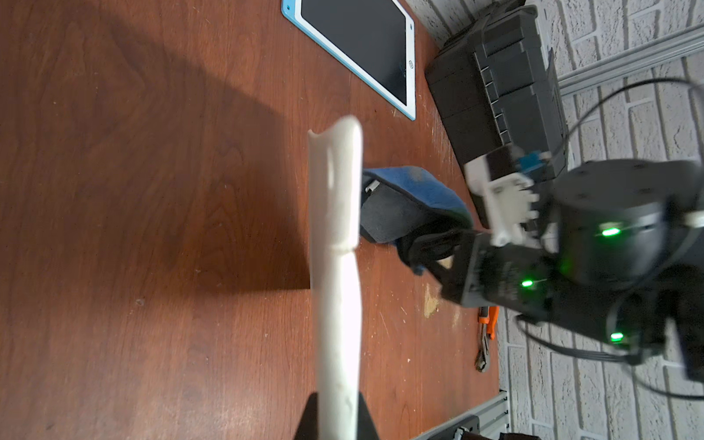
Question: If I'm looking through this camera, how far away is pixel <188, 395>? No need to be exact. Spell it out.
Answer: Twenty-two centimetres.

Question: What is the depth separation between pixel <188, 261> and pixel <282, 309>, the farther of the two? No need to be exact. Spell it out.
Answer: Six centimetres.

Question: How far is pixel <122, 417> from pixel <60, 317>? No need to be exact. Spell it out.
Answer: Eight centimetres.

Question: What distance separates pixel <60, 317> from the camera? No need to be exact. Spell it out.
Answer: Seventeen centimetres.

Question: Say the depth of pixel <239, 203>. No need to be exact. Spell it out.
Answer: Twenty-seven centimetres.

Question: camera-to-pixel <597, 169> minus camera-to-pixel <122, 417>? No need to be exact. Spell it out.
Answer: Three centimetres.

